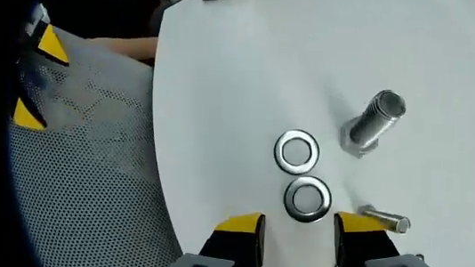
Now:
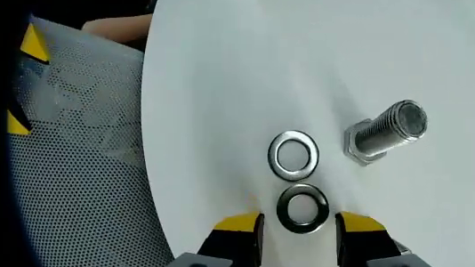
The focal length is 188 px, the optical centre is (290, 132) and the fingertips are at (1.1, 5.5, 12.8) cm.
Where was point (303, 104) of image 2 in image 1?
[303, 107]
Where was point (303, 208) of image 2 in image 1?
[308, 198]
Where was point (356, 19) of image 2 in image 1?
[346, 29]
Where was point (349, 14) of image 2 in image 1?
[339, 26]
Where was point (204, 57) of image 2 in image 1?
[211, 70]
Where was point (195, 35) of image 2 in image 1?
[202, 50]
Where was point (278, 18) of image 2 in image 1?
[277, 33]
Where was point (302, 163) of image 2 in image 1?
[305, 158]
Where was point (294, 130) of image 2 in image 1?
[297, 129]
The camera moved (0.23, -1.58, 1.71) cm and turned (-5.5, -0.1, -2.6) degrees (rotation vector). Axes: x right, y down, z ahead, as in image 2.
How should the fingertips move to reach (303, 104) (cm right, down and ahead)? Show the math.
Same point in image 1: (303, 107)
Lens distortion: small
With the camera's turn undone = (303, 107) rotated by (5.5, 0.1, 2.6) degrees = (305, 89)
Shift in y = 89 - 104 = -15 px
Pixels from centre = 89 - 132 = -43 px
Depth = (focal length * move down - pixels from centre * move ahead) / shift = (188 * (-1.58) - (-43) * 1.71) / (-15) = (-297.04 - (-73.53)) / (-15) = -223.51 / (-15) = 14.9 cm
Right of the camera = (x - centre x) * depth / focal length = (303 - 290) * 14.9 / 188 = 1.0 cm
Down from the camera = (y - centre y) * depth / focal length = (104 - 132) * 14.9 / 188 = -2.2 cm
From the fingertips = (right, down, depth) - fingertips = (1.0, -2.2, 14.9) - (1.1, 5.5, 12.8) = (-0.1, -7.7, 2.1) cm
Between the fingers? no
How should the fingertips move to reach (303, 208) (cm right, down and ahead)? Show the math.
Same point in image 1: (308, 198)
Lens distortion: small
With the camera's turn undone = (308, 198) rotated by (5.5, 0.1, 2.6) degrees = (305, 179)
Shift in y = 179 - 208 = -29 px
Pixels from centre = 179 - 132 = 47 px
Depth = (focal length * move down - pixels from centre * move ahead) / shift = (188 * (-1.58) - 47 * 1.71) / (-29) = (-297.04 - 80.37) / (-29) = -377.41 / (-29) = 13.0 cm
Right of the camera: about 0.9 cm
Down from the camera: about 5.6 cm
From the fingertips = (right, down, depth) - fingertips = (0.9, 5.6, 13.0) - (1.1, 5.5, 12.8) = (-0.2, 0.1, 0.2) cm
Between the fingers? yes
